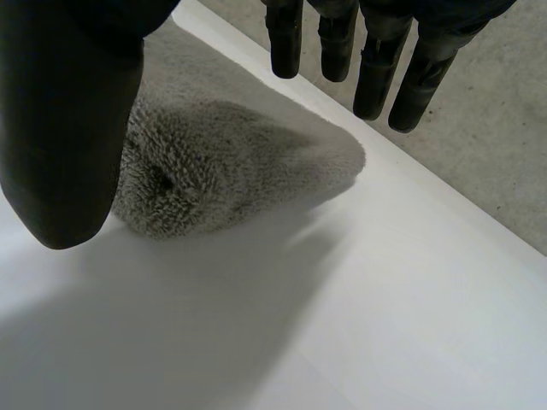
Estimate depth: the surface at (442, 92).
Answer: I'd estimate 0.559 m.
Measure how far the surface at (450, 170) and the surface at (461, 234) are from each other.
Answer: Approximately 0.181 m.
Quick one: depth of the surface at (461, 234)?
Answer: Depth: 0.440 m.
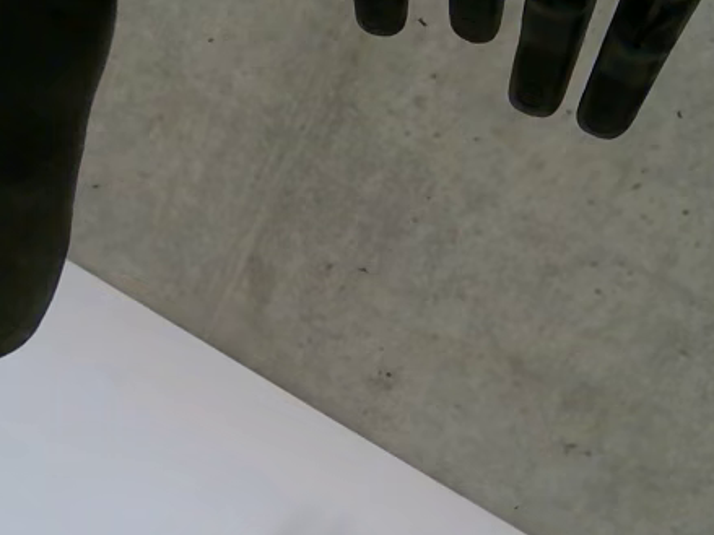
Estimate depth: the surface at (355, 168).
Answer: I'd estimate 0.691 m.
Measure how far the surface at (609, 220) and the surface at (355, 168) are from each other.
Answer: Approximately 0.263 m.
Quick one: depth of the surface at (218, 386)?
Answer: Depth: 0.677 m.
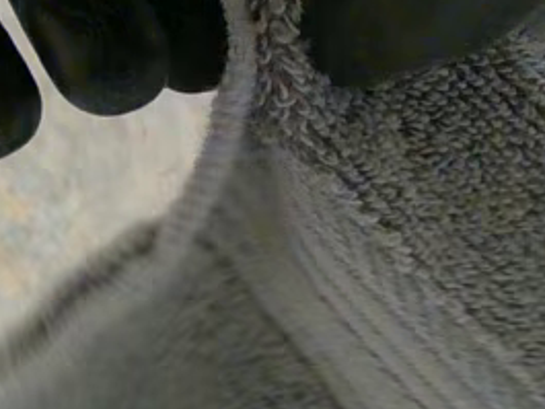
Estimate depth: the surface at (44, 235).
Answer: I'd estimate 0.641 m.
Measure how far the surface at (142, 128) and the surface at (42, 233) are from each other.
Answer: Approximately 0.116 m.
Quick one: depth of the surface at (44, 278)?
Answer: Depth: 0.648 m.
